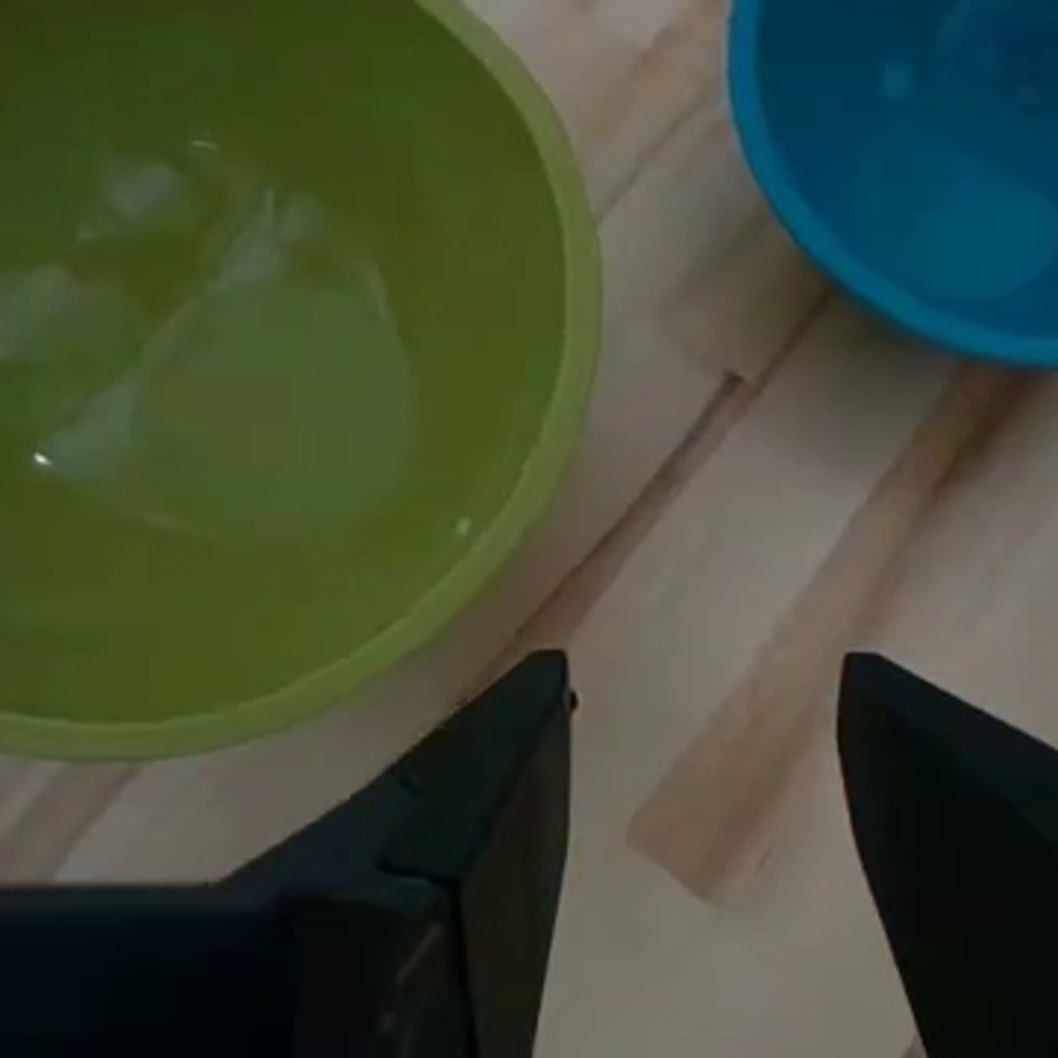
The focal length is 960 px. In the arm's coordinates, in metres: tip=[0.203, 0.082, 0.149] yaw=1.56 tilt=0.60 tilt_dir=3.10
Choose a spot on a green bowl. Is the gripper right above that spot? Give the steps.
Green bowl: at (133, 351)
Going straight down, the gripper lands at: (667, 752)
Error right in the picture ≈ -0.151 m
Error up in the picture ≈ 0.109 m
Picture right, in the arm's axes = (cos(yaw), sin(yaw)) = (cos(1.56), sin(1.56)) = (0.011, 1.000)
Picture up, in the arm's axes = (-sin(yaw), cos(yaw)) = (-1.000, 0.011)
Move = error right × picture right + error up × picture up = -0.151 × (0.011, 1.000) + 0.109 × (-1.000, 0.011) = (-0.111, -0.150) m
New position = tip + move = (0.203, 0.082) + (-0.111, -0.150) = (0.092, -0.068) m
Distance to move = √((-0.111)² + (-0.150)²) = 0.187 m
Lined up (within 0.02 m)? 0.187 ≥ 0.02, so no
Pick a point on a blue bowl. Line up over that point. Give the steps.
Blue bowl: at (1044, 163)
Going straight down, the gripper lands at: (667, 752)
Error right in the picture ≈ 0.115 m
Error up in the picture ≈ 0.174 m
Picture right, in the arm's axes = (cos(yaw), sin(yaw)) = (cos(1.56), sin(1.56)) = (0.011, 1.000)
Picture up, in the arm's axes = (-sin(yaw), cos(yaw)) = (-1.000, 0.011)
Move = error right × picture right + error up × picture up = 0.115 × (0.011, 1.000) + 0.174 × (-1.000, 0.011) = (-0.173, 0.117) m
New position = tip + move = (0.203, 0.082) + (-0.173, 0.117) = (0.030, 0.199) m
Distance to move = √((-0.173)² + 0.117²) = 0.209 m
Lined up already (within 0.02 m)? 0.209 ≥ 0.02, so no
